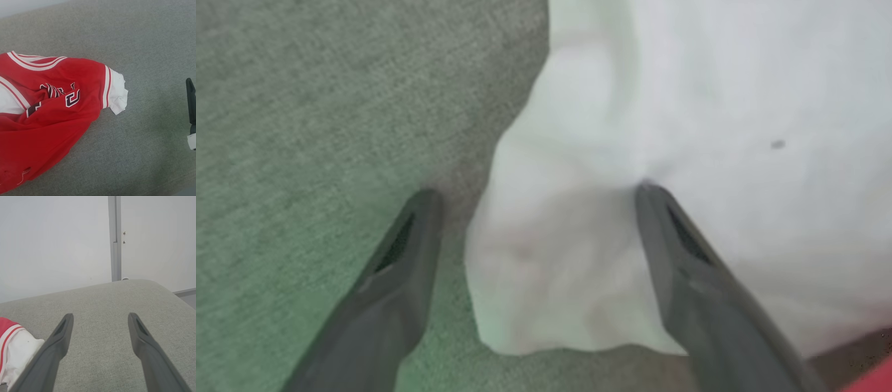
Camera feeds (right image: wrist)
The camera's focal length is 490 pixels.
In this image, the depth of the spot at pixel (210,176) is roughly 4.5 inches.
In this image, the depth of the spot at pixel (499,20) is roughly 4.4 inches.
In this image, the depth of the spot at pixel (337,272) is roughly 4.8 inches.
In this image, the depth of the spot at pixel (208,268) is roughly 4.6 inches.
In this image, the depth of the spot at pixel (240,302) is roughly 4.7 inches.
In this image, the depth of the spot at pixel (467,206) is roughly 4.7 inches.
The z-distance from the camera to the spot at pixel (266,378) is 4.9 inches.
